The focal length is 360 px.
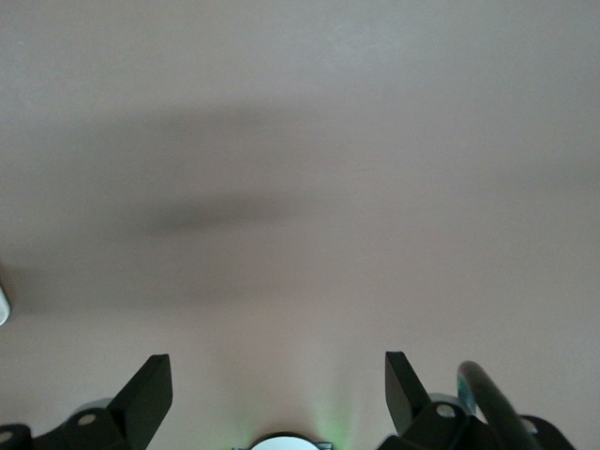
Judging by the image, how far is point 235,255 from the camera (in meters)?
0.517

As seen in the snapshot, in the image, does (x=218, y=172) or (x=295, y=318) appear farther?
(x=295, y=318)

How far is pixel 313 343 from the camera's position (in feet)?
1.916

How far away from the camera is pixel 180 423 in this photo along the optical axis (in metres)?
0.644

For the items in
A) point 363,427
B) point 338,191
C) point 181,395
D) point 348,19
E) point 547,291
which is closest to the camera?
point 348,19

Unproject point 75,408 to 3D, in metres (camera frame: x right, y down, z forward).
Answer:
(-0.392, 0.315, 0.621)

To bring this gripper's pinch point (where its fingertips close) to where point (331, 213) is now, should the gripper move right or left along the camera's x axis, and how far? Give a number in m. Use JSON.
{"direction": "right", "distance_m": 0.050}

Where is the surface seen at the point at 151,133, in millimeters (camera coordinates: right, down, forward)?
(-188, -115, 449)

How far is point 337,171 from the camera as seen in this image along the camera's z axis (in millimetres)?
475

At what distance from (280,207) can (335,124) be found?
0.130 meters

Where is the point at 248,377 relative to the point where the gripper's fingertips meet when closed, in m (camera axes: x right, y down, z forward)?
(-0.079, 0.194, 0.444)

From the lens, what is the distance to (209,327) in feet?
1.852

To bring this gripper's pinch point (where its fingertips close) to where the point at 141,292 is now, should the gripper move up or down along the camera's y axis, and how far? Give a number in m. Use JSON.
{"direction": "down", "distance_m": 0.037}

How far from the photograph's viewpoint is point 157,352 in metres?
0.580

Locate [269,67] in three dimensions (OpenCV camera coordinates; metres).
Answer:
(-0.039, -0.186, 0.424)

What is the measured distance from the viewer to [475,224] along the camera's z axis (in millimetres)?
512

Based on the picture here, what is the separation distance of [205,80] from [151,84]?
0.065 metres

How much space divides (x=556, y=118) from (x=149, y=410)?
1.776ft

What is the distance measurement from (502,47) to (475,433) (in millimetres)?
461

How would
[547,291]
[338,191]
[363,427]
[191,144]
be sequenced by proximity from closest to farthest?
[191,144]
[338,191]
[547,291]
[363,427]

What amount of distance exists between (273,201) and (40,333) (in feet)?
1.392

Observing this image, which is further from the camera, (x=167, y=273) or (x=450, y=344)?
(x=450, y=344)

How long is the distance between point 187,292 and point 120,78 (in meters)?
0.300

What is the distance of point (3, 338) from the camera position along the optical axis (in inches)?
22.04

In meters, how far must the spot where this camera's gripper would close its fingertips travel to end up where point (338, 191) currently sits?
0.345

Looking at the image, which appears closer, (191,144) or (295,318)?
(191,144)

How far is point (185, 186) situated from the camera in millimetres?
476
